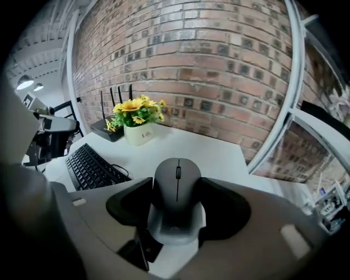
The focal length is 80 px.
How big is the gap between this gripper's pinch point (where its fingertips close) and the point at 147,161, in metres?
0.177

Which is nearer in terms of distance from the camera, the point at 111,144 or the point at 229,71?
the point at 229,71

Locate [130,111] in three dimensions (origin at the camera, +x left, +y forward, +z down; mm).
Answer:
(158, 260, -93)

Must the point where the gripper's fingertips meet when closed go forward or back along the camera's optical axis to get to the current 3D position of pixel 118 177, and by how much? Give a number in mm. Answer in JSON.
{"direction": "forward", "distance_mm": 62}

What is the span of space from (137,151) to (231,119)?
0.415 m

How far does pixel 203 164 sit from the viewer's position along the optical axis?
0.264 meters

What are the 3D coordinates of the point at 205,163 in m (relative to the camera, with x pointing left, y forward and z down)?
(-0.102, 0.265, 0.089)

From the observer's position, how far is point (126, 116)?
0.879 ft

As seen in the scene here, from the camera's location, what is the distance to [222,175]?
22.6cm

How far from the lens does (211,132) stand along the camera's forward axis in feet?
1.281

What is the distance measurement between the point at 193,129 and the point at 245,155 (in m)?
0.332

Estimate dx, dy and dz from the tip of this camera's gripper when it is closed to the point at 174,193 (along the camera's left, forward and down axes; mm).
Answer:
(-6, -30, 5)

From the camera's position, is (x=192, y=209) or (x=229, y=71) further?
(x=229, y=71)

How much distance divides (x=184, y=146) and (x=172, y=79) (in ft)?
0.997

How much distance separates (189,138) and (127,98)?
19.14 inches

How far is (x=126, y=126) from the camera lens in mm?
285

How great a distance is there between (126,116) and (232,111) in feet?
1.400

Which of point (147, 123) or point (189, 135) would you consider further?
point (189, 135)

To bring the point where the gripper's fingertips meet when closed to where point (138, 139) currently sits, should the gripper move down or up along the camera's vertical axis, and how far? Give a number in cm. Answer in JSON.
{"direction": "up", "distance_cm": 4.5}

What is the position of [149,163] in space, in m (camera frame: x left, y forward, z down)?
(0.084, 0.252, 0.084)

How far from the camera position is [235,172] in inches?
9.20

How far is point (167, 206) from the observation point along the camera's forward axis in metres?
0.068

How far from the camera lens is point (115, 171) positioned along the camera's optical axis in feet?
0.599

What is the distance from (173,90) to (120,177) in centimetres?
39.3

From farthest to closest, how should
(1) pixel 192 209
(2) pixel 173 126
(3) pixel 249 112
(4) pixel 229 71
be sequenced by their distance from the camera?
(2) pixel 173 126 → (3) pixel 249 112 → (4) pixel 229 71 → (1) pixel 192 209

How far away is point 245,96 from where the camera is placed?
251mm

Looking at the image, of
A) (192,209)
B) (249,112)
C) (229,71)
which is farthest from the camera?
(249,112)
